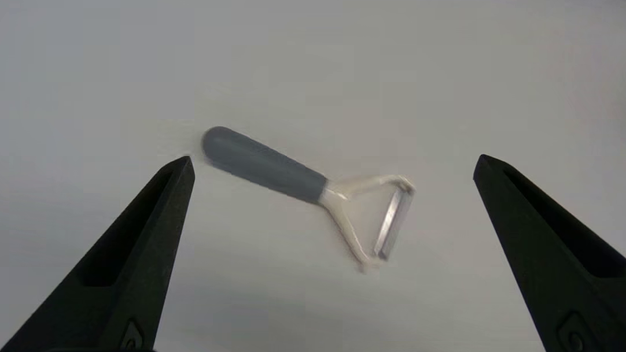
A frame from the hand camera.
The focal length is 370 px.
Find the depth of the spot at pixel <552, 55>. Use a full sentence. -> In camera coordinates, the spot at pixel <552, 55> has a depth of 30.3 centimeters.
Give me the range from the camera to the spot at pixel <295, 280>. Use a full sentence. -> In this image, the depth of the spot at pixel <295, 280> is roughly 24.7 centimeters.
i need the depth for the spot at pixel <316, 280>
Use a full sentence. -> In this image, the depth of the spot at pixel <316, 280> is roughly 24.8 centimeters.
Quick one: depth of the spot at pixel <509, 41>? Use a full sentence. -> Measured from the camera, the spot at pixel <509, 41> is 30.1 centimeters away.
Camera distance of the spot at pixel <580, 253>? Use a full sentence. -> The camera is separated from the spot at pixel <580, 253> by 8.1 centimeters.
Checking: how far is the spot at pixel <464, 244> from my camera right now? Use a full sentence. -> Measured from the camera, the spot at pixel <464, 244> is 26.3 centimeters away.
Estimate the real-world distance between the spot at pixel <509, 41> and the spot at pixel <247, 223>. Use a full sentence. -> The 3D distance between the spot at pixel <509, 41> and the spot at pixel <247, 223> comes to 25.1 centimeters.
